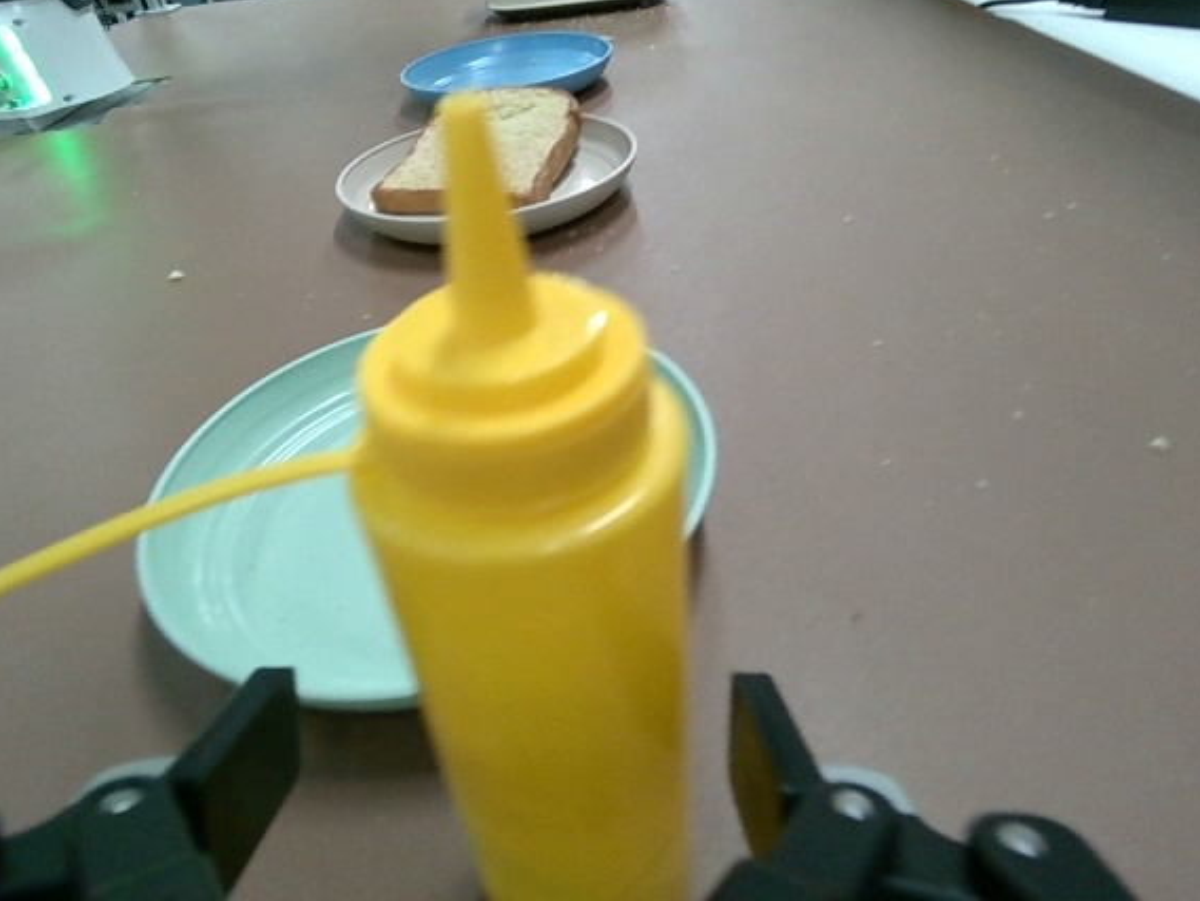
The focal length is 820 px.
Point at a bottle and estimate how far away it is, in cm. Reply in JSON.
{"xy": [519, 469], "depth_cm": 9.2}
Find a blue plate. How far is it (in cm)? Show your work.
Pixel: (530, 55)
Opposite edges: (401, 73), (607, 58)
Size in pixels = √((607 − 401)² + (73 − 58)²) = 207 px
Real size ≈ 19.5 cm
Depth = focal length × real size / size in pixels = 820 × 19.5 / 207 = 77.2 cm
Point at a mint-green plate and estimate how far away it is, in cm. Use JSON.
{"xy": [266, 579], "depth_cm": 27.5}
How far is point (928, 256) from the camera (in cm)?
42.4
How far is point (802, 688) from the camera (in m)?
0.228
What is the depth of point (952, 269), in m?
0.409
